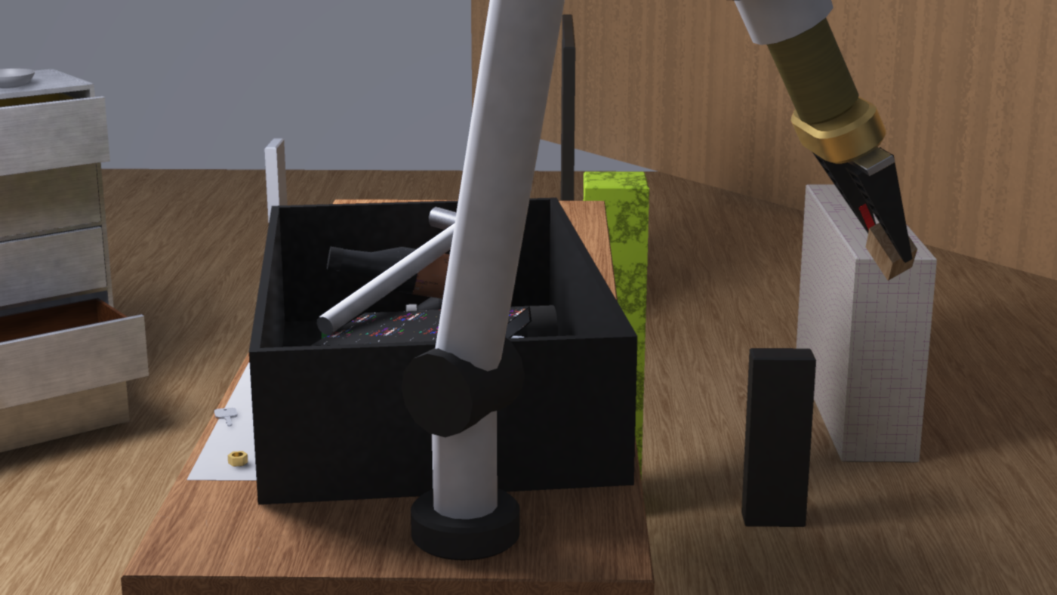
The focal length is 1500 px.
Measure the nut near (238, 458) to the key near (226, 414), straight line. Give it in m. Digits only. 0.15
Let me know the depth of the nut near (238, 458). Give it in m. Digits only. 1.66
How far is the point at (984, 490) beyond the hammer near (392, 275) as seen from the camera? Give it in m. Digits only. 1.45
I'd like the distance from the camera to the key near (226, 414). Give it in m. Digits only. 1.80
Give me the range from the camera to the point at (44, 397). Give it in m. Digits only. 3.39
